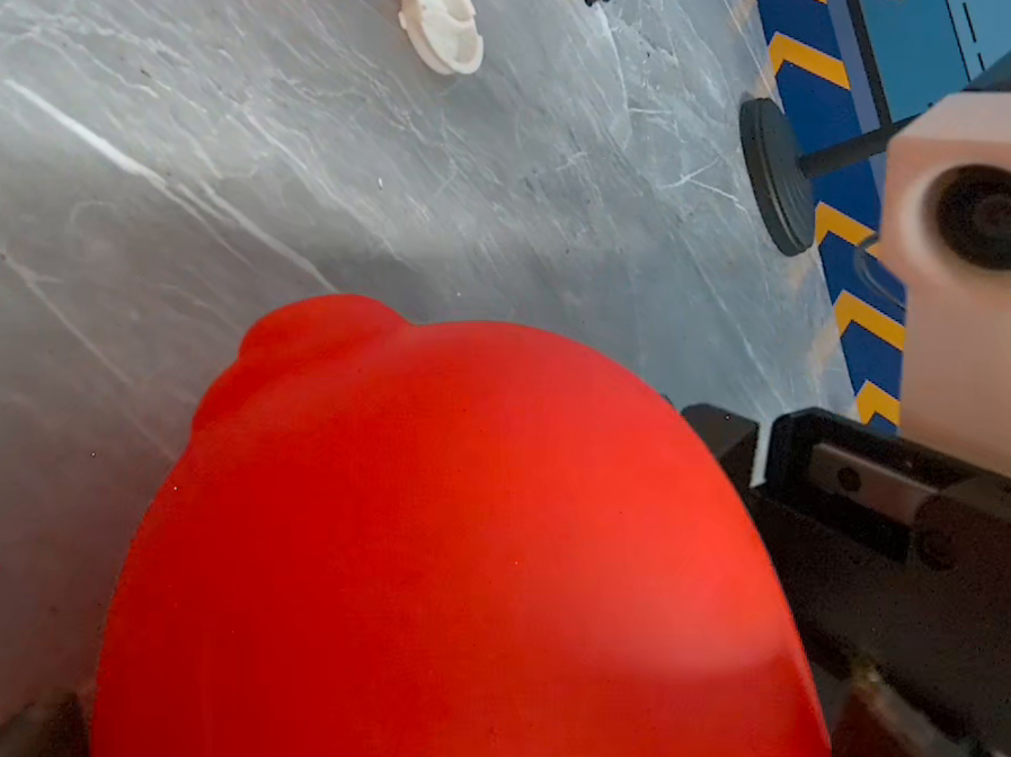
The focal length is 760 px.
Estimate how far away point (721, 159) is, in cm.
49.3
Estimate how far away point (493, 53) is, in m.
0.28
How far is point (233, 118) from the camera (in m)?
0.18
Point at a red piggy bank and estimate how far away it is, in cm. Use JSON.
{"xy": [462, 739], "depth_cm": 7.2}
